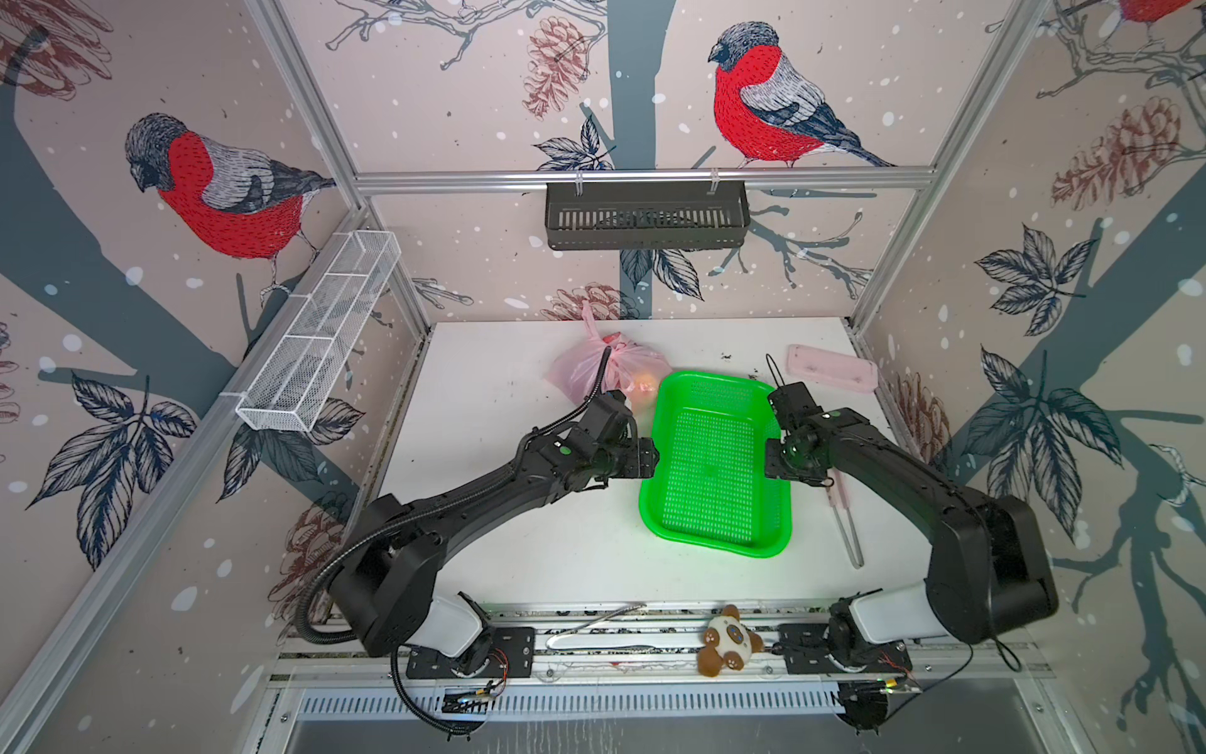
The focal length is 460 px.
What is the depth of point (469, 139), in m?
0.929
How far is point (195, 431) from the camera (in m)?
0.607
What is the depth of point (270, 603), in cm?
74.0
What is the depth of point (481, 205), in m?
1.042
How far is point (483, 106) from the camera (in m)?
0.883
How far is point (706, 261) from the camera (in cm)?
116.3
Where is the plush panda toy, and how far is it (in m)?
(728, 641), 0.730 m
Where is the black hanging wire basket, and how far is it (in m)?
(579, 215), 0.974 m
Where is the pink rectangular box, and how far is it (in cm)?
(842, 369), 110.6 cm
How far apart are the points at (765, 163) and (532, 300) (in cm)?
66.5
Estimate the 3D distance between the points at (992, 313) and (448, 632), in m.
1.004
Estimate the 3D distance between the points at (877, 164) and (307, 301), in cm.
114.3
